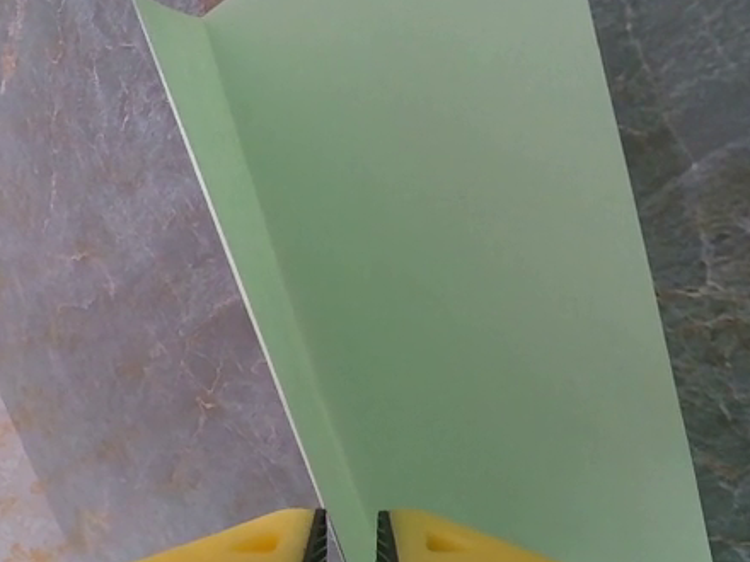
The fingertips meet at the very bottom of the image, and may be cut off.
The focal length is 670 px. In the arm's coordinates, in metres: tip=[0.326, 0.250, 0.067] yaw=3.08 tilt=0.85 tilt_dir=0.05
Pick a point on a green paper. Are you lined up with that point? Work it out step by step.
Green paper: pixel (396, 113)
Going straight down, the gripper lands at: (549, 390)
Offset right in the picture ≈ -0.041 m
Offset up in the picture ≈ 0.043 m
Picture right, in the arm's axes = (cos(yaw), sin(yaw)) = (cos(3.08), sin(3.08)) = (-0.998, 0.062)
Picture up, in the arm's axes = (-sin(yaw), cos(yaw)) = (-0.062, -0.998)
Move = offset right · picture right + offset up · picture up = -0.041 · (-0.998, 0.062) + 0.043 · (-0.062, -0.998) = (0.038, -0.045) m
Target = tip + move = (0.326, 0.250) + (0.038, -0.045) = (0.364, 0.205) m
Length of the move = √(0.038² + (-0.045)²) = 0.059 m
Lined up (within 0.02 m)? 0.059 ≥ 0.02, so no
